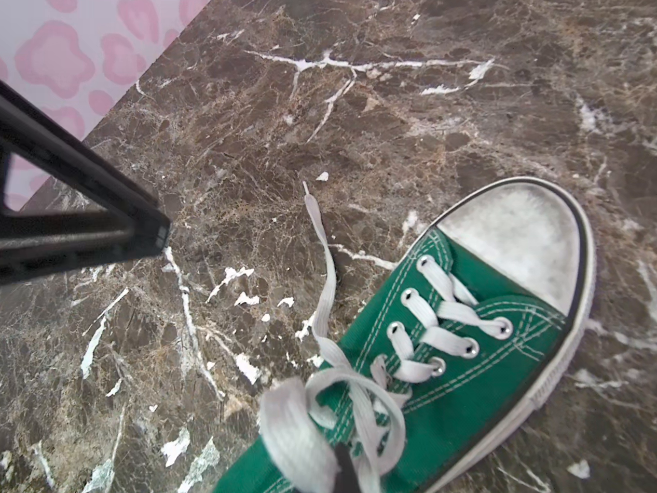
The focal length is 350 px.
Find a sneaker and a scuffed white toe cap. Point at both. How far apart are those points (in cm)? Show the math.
Sneaker: at (449, 359), depth ≈ 16.6 cm
Scuffed white toe cap: at (515, 225), depth ≈ 17.0 cm
Difference across the image ≈ 6.9 cm
Depth difference = 17.0 - 16.6 = 0.4 cm
Distance = √(difference across the image² + depth difference²) = √(6.9² + 0.4²) = 6.9 cm
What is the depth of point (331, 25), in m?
0.368
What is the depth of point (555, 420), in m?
0.168
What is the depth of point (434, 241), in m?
0.184
